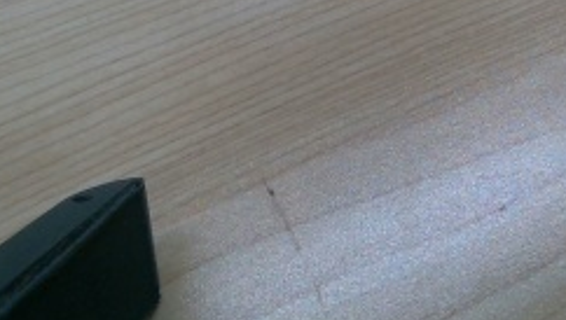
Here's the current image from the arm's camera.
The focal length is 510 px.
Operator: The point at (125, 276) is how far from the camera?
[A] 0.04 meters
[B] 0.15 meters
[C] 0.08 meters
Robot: C
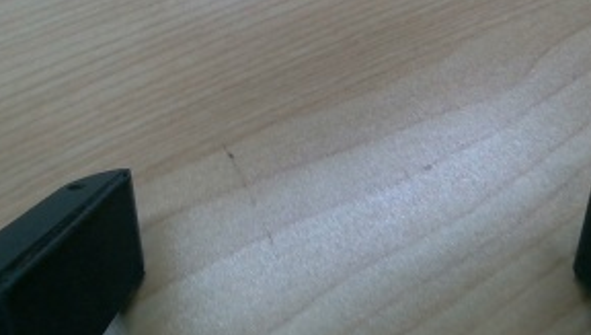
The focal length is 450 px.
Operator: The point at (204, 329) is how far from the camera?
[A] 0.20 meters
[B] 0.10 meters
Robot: B
